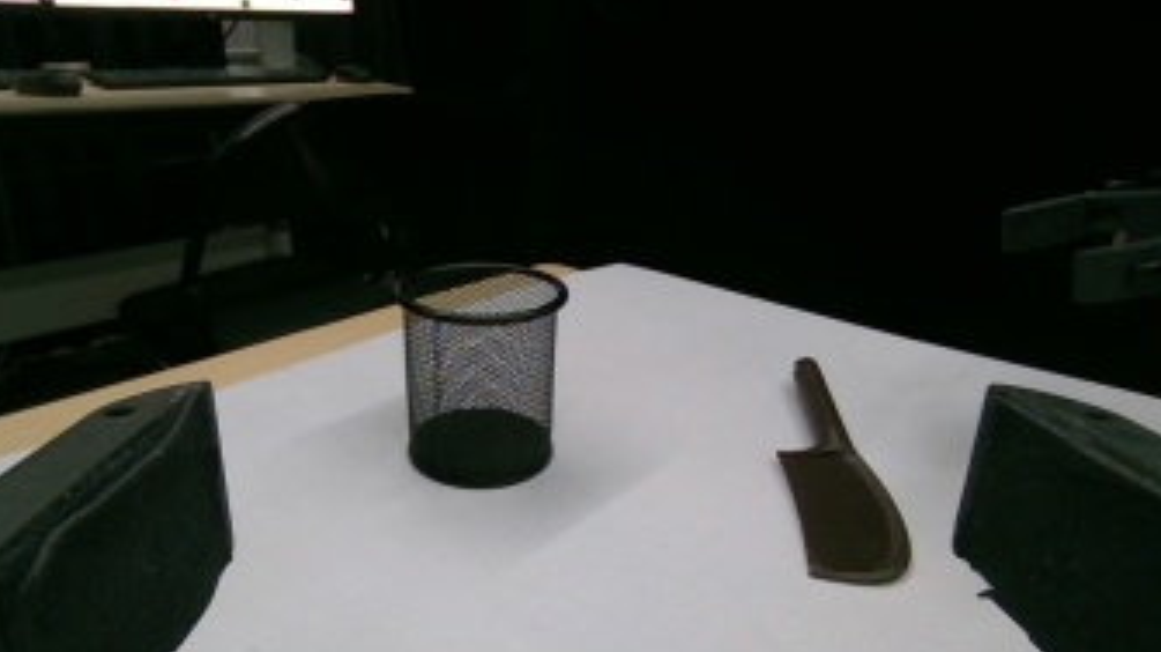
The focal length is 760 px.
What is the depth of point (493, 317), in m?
0.36
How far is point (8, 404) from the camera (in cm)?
177.9
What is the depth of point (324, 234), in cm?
155.7
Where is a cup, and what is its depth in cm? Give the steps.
Location: (504, 431)
Endpoints: (481, 265), (481, 487)
Size in pixels = 487 - 265 = 222 px
Real size ≈ 12.6 cm
Depth = focal length · real size / size in pixels = 760 · 12.6 / 222 = 43.1 cm
